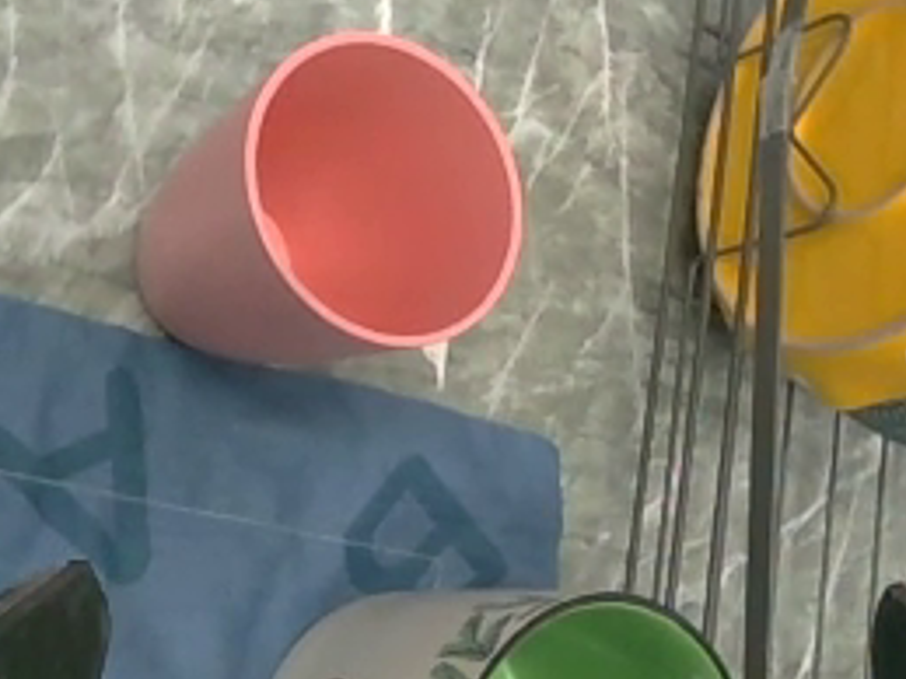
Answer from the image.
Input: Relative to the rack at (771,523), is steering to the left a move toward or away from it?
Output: away from
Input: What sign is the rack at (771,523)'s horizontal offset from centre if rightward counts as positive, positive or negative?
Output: positive
